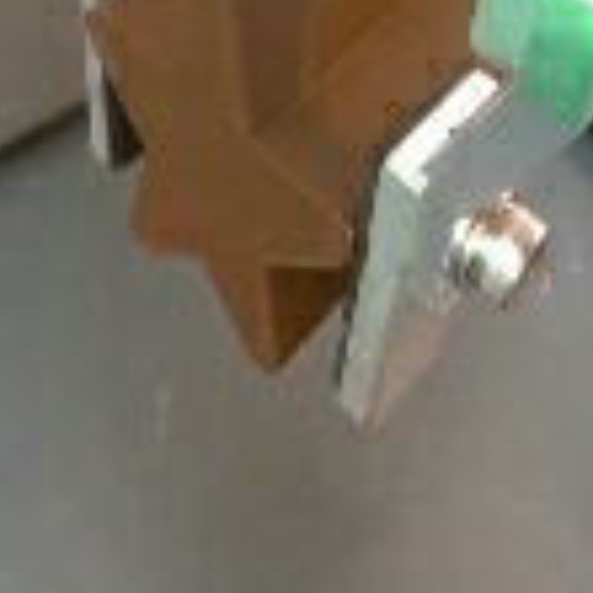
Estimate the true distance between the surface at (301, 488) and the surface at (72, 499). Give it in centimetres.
6.4 cm

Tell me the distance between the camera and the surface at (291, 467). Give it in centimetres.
23.6 cm

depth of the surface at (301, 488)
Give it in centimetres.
23.3 cm

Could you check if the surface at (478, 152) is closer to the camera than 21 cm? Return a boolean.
true

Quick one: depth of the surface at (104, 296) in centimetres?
25.6 cm

